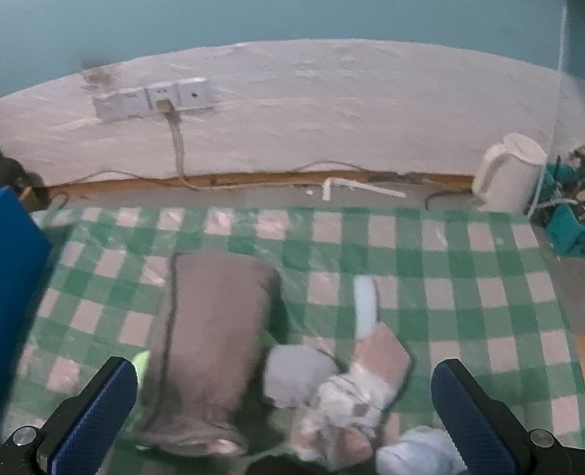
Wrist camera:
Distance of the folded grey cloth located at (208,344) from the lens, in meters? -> 0.255 meters
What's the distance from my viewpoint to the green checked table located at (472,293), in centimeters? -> 32.8 centimeters
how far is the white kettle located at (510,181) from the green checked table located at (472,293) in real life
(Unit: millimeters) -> 557 millimeters
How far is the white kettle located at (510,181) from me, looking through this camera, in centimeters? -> 72.8 centimeters
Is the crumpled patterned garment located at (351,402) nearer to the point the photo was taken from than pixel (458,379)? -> no
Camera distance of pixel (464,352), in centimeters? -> 29.0 centimeters
